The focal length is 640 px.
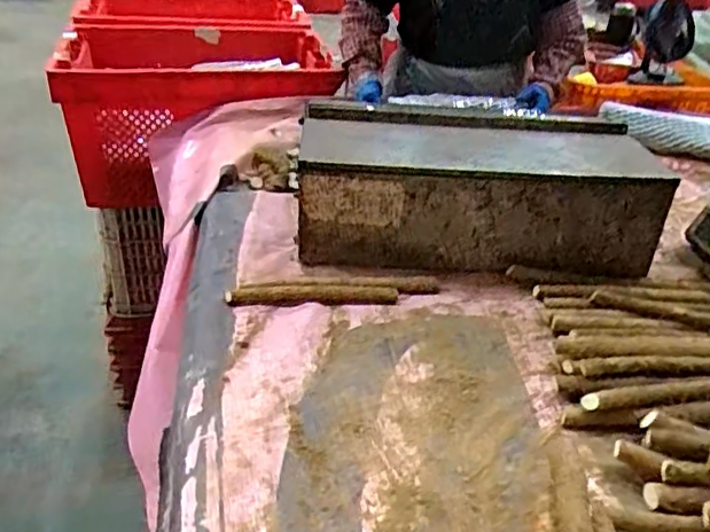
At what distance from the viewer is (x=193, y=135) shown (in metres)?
1.30

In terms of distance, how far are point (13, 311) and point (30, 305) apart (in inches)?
2.16

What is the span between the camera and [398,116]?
3.092 ft

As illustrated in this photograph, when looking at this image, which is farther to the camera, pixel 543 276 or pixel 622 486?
pixel 543 276

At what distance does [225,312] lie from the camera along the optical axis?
0.81 m

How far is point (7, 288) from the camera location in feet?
6.69

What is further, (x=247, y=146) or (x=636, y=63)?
(x=636, y=63)

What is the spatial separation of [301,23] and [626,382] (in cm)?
119.7

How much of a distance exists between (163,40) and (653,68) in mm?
1111

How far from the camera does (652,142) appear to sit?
50.37 inches

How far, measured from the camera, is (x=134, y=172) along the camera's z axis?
1.45m

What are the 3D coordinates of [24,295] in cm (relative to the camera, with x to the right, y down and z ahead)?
(-104.6, 9.3, 202.7)

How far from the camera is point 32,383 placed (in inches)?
73.03

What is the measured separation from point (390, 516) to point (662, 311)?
46.5 cm

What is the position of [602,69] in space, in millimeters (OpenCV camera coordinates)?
(565, -449, 1462)

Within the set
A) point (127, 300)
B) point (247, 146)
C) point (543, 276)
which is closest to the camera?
point (543, 276)

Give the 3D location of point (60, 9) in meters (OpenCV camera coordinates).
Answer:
(-1.039, -0.903, 2.256)

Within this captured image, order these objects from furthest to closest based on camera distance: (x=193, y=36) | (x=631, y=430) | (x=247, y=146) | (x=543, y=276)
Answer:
(x=193, y=36) > (x=247, y=146) > (x=543, y=276) > (x=631, y=430)

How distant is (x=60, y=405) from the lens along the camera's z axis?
1.86 meters

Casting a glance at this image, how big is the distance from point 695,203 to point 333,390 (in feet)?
2.67

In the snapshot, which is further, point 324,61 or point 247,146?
point 324,61

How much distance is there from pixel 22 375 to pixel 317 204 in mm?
1398

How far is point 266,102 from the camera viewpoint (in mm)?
1297
